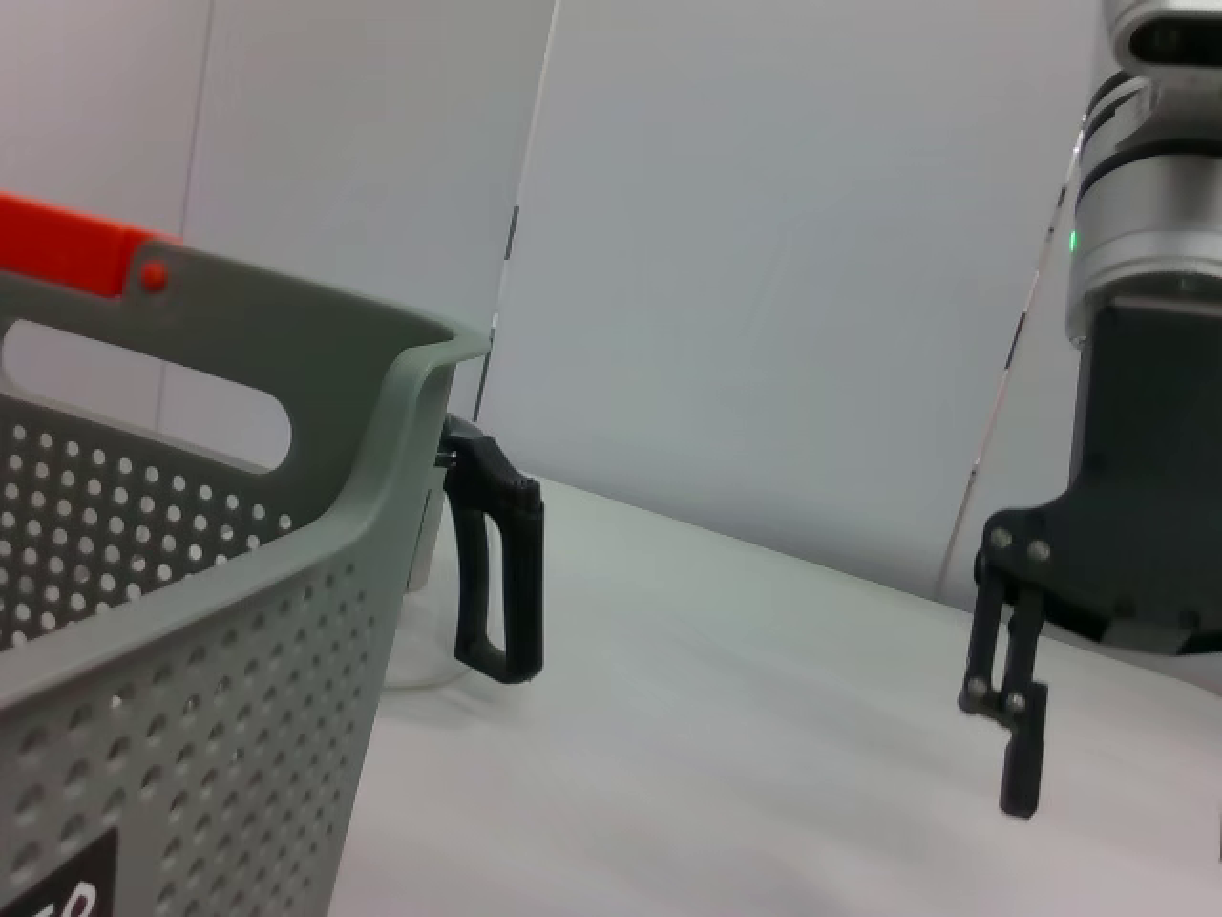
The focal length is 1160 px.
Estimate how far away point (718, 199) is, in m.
0.880
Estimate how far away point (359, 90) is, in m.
0.682
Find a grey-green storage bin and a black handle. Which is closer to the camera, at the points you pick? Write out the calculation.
Grey-green storage bin: at (201, 606), depth ≈ 19.9 cm
Black handle: at (485, 486), depth ≈ 50.1 cm
Comparison: 19.9 < 50.1
Answer: grey-green storage bin
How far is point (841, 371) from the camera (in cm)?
87.4
